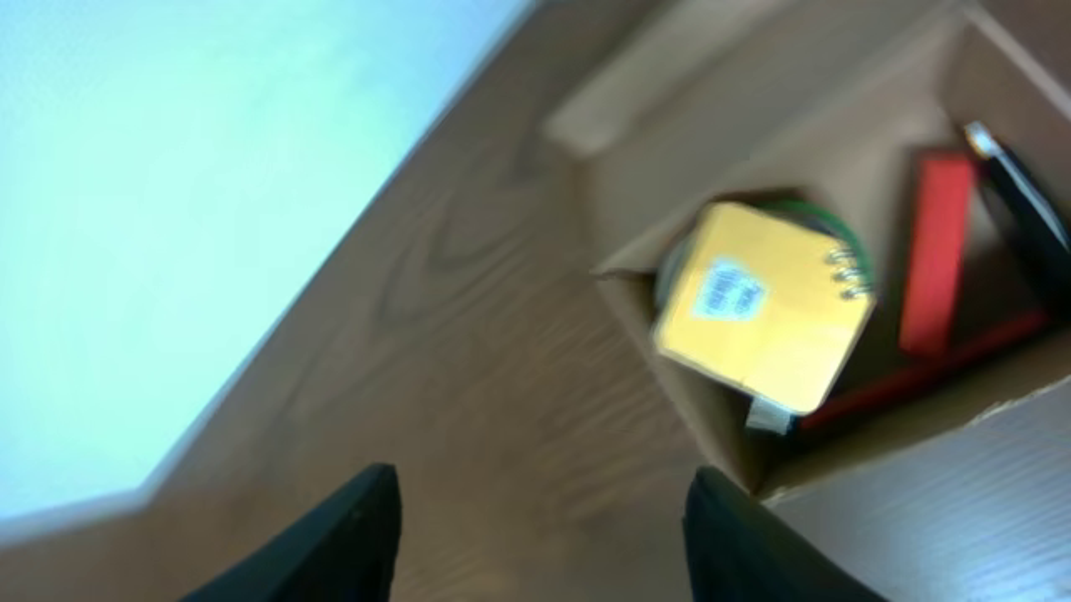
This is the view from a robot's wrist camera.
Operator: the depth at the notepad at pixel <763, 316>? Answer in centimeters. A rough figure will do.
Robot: About 25 cm.
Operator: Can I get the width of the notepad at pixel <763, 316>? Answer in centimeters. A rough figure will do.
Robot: Something like 8 cm.
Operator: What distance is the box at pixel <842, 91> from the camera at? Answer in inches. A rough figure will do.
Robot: 9 in, roughly.
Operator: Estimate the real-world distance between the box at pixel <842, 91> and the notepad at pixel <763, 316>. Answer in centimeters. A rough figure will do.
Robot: They're about 11 cm apart.
